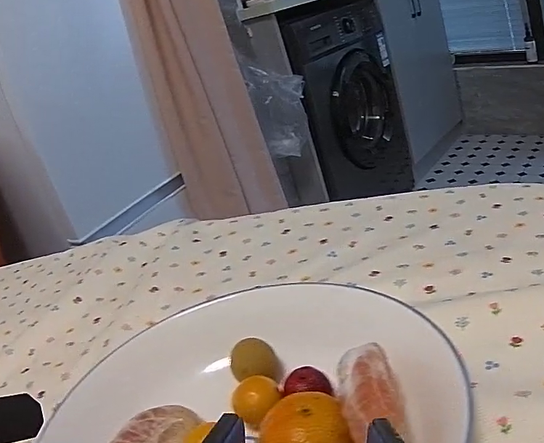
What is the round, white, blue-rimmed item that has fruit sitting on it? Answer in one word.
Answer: Plate
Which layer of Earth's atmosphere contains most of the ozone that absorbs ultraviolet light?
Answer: Most of that ozone is found in the stratosphere.
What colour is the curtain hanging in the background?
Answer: The curtain is a pinkish-beige colour.
Judging by depth only, is the spot at x=139, y=210 nearer to the viewer than the white plate at pixel x=157, y=350?
Answer: Nope
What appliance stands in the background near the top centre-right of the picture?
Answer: It is a front-loading washing machine.
Please estimate how far the green-yellow fruit at pixel x=256, y=357 lies from the spot at x=317, y=113. [mm]
Answer: 1490 millimeters
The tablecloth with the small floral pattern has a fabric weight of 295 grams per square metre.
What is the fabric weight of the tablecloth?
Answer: The tablecloth has a fabric weight of 295 grams per square metre.
At what distance from the camera does the spot at x=286, y=380 appear in mm?
Answer: 255 millimeters
